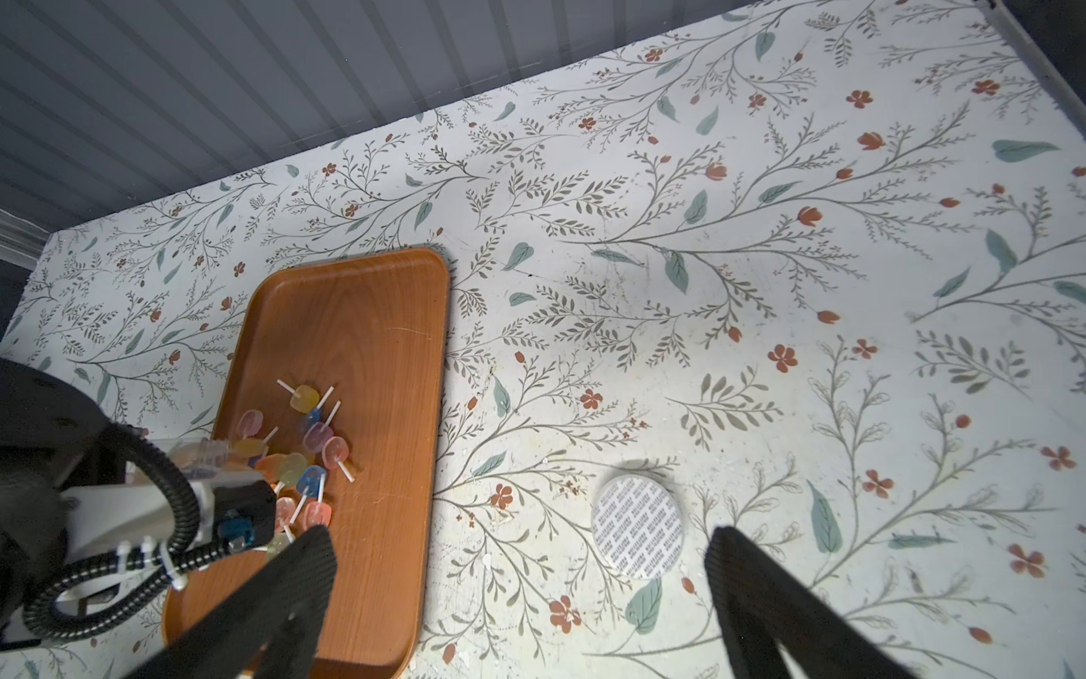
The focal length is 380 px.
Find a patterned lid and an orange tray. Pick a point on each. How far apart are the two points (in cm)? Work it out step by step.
Patterned lid: pixel (635, 512), depth ≈ 23.2 cm
Orange tray: pixel (345, 323), depth ≈ 35.0 cm
Difference across the image ≈ 25.8 cm
Depth difference = 35.0 - 23.2 = 11.8 cm
Straight-line distance = √(difference across the image² + depth difference²) = √(25.8² + 11.8²) = 28.4 cm
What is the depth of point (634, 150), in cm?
33.1
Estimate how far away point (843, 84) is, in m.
0.298
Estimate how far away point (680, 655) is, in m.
0.212
